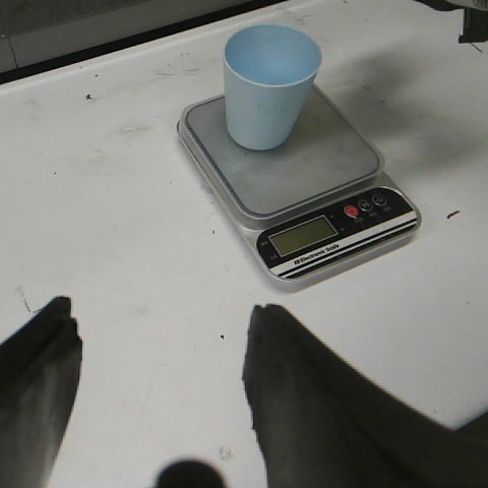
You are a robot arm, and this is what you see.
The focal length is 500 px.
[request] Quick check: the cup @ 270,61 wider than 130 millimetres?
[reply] no
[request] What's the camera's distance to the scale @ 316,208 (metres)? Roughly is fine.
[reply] The scale @ 316,208 sits about 0.42 metres away.
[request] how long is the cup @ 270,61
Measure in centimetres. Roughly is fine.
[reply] I'd guess 10 centimetres.
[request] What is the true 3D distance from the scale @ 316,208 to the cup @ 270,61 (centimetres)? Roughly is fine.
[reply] The distance is about 13 centimetres.
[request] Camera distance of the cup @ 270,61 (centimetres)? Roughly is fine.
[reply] Its depth is about 42 centimetres.
